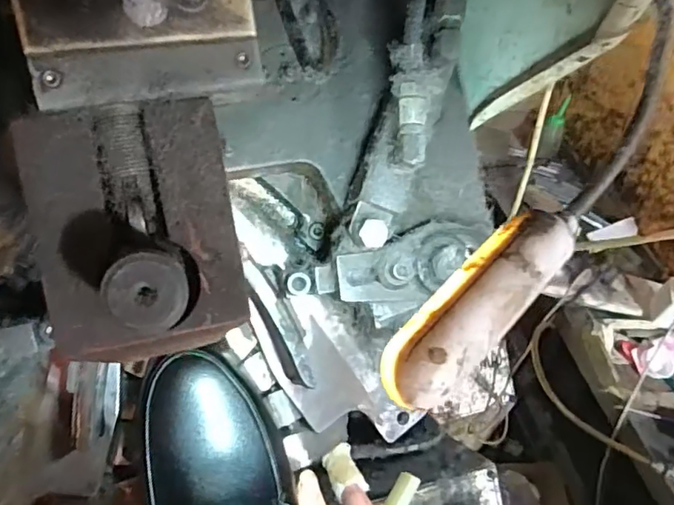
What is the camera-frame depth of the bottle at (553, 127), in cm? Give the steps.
Opposite edges: (566, 97), (551, 159)
True size across the line of sight ≈ 13.9 cm
Size in pixels = √((566 - 551)² + (159 - 97)²) = 64 px
Focal length ≈ 540 px
Depth = focal length × true size / size in pixels = 540 × 13.9 / 64 = 117.3 cm
